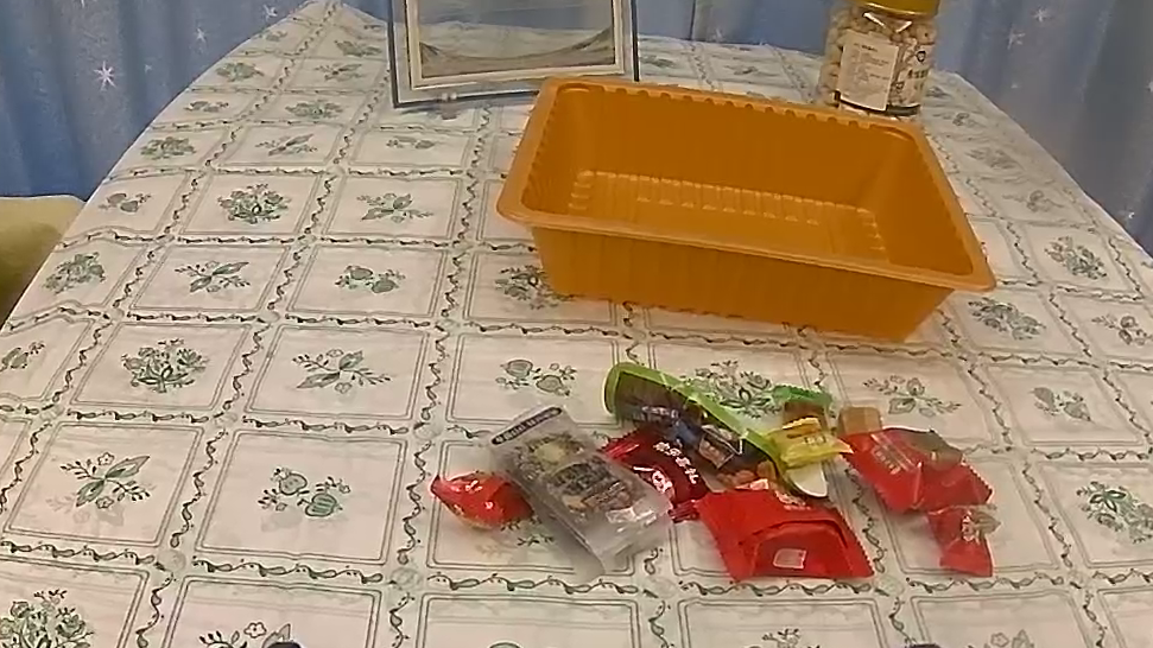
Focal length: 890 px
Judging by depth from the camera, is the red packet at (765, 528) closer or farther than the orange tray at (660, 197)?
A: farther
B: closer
B
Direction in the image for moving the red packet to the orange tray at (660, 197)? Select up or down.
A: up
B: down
A
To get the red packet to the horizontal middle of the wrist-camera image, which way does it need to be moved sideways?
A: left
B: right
A
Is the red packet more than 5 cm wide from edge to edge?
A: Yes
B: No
B
